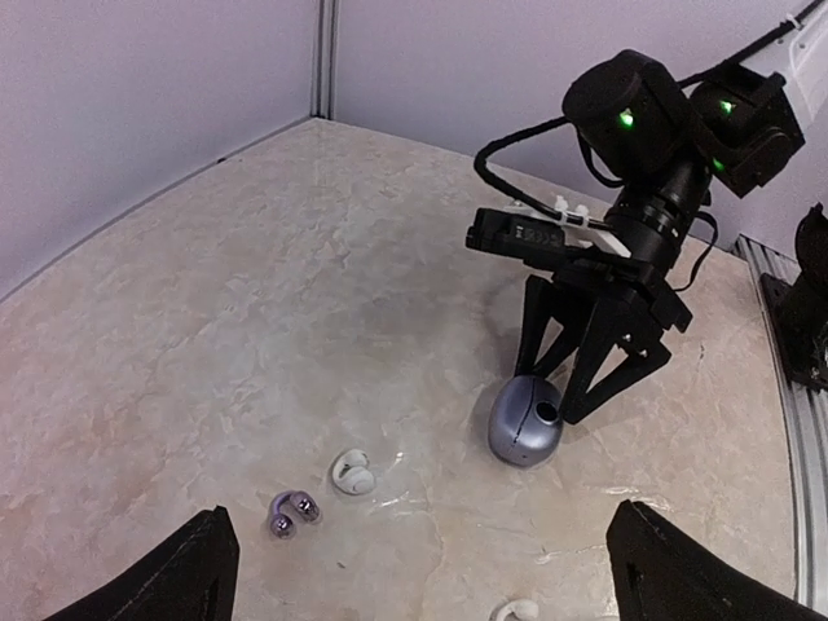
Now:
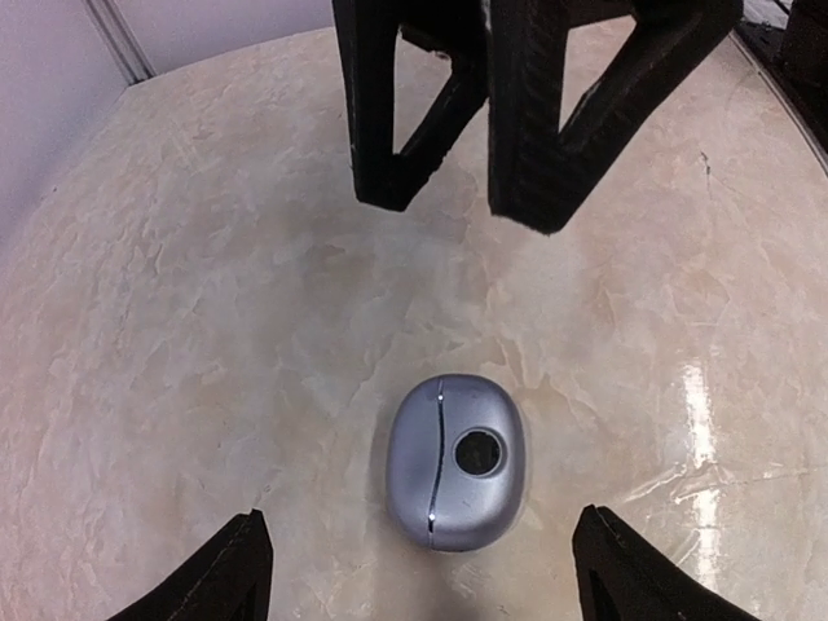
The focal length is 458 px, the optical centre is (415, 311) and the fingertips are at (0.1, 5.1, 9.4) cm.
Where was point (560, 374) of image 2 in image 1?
[589, 421]
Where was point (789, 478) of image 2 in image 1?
[699, 519]
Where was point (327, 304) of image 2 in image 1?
[468, 337]
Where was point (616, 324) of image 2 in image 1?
[624, 410]
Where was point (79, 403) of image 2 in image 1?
[255, 316]
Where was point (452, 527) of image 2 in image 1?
[524, 444]
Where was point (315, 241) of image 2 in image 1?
[465, 300]
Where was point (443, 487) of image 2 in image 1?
[527, 420]
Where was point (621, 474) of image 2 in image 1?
[608, 478]
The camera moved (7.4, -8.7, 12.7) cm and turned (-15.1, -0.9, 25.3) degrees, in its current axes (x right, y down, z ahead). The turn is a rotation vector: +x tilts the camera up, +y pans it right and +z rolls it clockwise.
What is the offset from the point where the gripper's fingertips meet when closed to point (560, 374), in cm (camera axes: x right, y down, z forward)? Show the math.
In image 1: (589, 421)
Lens distortion: small
Without the rotation = (589, 421) rotated by (15.1, 0.9, -25.3) degrees = (600, 216)
Shift in y = 216 - 374 = -158 px
Pixels from centre = 216 - 311 = -95 px
Depth = (focal length * move down - pixels from centre * move ahead) / shift = (458 * (-8.7) - (-95) * 12.7) / (-158) = (-3984.6 - (-1206.5)) / (-158) = -2778.1 / (-158) = 17.6 cm
Right of the camera ~ 5.8 cm
Down from the camera ~ 2.5 cm
Offset = (right, down, depth) - fingertips = (5.8, 2.5, 17.6) - (0.1, 5.1, 9.4) = (5.7, -2.6, 8.2) cm
If I closed now, would that point be between the fingertips? no
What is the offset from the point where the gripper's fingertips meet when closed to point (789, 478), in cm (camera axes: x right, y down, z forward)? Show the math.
In image 1: (699, 519)
Lens distortion: too large to triangulate
Estimated depth ~ 13.1 cm
Right of the camera ~ 15.0 cm
Down from the camera ~ 6.7 cm
Offset = (right, down, depth) - fingertips = (15.0, 6.7, 13.1) - (0.1, 5.1, 9.4) = (14.9, 1.6, 3.7) cm
If I closed now, would that point be between the fingertips? no
